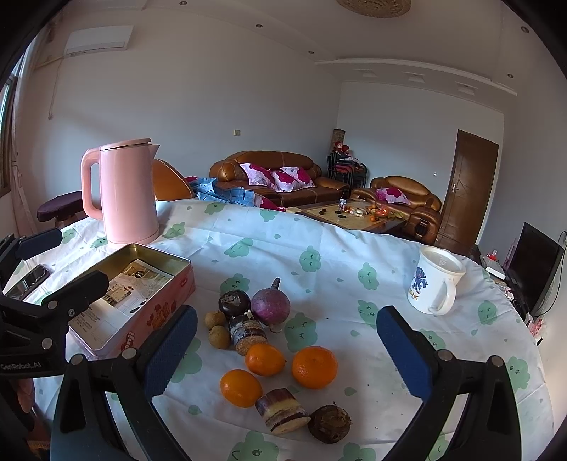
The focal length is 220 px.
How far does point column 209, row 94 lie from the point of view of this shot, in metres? about 2.166 m
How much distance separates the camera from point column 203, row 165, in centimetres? about 255.6 cm
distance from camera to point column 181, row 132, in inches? about 84.7 in
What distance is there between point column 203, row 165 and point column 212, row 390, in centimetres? about 283.7 cm
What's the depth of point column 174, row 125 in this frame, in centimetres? about 204.5 cm
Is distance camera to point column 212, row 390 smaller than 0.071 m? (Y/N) N
